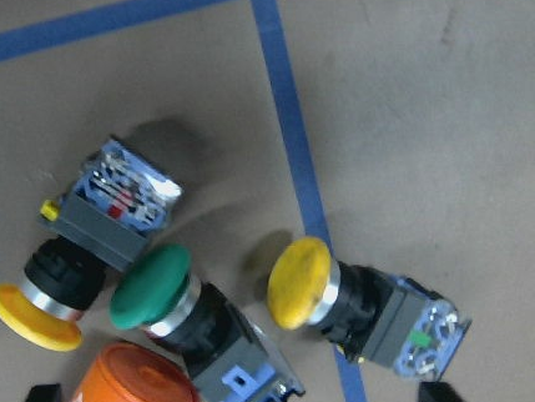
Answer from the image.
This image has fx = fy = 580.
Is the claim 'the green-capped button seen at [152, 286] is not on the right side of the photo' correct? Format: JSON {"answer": "yes"}
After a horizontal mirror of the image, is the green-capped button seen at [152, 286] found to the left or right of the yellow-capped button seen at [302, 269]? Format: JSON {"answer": "right"}
